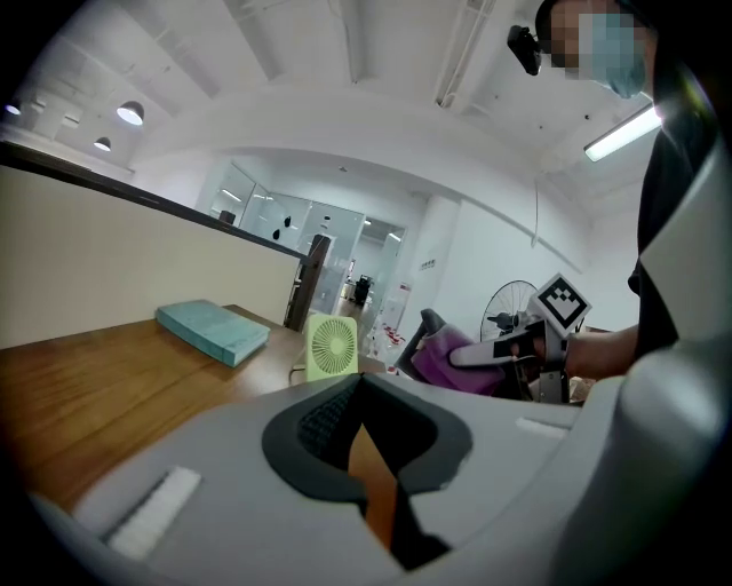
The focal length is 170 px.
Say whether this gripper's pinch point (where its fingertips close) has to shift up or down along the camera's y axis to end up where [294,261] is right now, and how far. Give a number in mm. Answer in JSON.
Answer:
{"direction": "up", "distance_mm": 232}

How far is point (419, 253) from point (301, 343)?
2.690 meters

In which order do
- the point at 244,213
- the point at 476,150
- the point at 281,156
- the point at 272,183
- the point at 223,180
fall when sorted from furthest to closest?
the point at 272,183 > the point at 244,213 > the point at 223,180 > the point at 281,156 > the point at 476,150

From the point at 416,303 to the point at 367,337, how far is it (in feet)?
4.173

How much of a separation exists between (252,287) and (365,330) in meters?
2.908

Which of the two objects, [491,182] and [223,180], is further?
[223,180]

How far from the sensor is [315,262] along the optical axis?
164.2 centimetres

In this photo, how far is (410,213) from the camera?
10.870 ft

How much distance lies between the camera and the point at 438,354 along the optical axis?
0.676ft

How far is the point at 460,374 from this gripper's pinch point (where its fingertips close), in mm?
145

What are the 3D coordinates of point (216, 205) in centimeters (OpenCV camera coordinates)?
(-262.0, -153.1, 235.9)

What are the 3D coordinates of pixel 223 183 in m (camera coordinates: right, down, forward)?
(-2.505, -1.927, 2.304)

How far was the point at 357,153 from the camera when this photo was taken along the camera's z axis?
1520mm

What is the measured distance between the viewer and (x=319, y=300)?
359.4cm

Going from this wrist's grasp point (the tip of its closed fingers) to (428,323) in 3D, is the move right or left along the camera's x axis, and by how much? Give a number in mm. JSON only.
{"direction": "right", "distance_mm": 83}

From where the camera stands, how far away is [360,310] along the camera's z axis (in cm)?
375.2

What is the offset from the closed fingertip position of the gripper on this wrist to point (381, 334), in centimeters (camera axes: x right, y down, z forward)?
(21.6, 48.4, 194.0)

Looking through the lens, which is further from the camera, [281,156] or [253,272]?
[281,156]

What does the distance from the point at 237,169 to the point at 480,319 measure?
4.535m

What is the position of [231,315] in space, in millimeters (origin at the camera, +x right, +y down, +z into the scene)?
(-367, 69, 413)

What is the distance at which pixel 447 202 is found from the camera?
2.034 metres

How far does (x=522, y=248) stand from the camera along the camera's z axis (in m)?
1.543

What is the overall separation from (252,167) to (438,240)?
3733mm

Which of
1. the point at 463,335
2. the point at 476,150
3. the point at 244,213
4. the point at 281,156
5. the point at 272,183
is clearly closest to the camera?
the point at 463,335

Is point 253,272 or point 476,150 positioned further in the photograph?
point 476,150

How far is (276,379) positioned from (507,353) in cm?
38.6

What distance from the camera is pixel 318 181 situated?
130.31 inches
